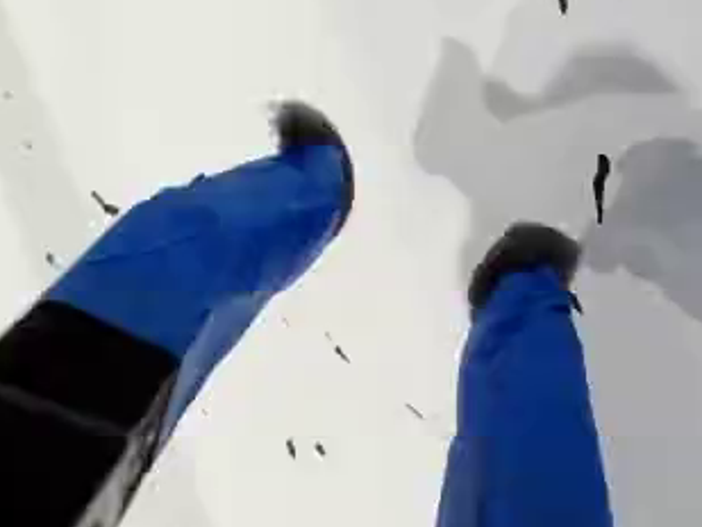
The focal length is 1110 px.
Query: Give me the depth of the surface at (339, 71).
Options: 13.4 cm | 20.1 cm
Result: 20.1 cm
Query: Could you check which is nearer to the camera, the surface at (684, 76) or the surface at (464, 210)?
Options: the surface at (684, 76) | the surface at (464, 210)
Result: the surface at (684, 76)
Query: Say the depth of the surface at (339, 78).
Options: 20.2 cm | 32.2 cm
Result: 20.2 cm
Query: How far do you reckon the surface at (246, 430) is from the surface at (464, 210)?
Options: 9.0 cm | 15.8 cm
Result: 9.0 cm
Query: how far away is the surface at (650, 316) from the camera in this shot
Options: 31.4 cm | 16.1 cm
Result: 16.1 cm
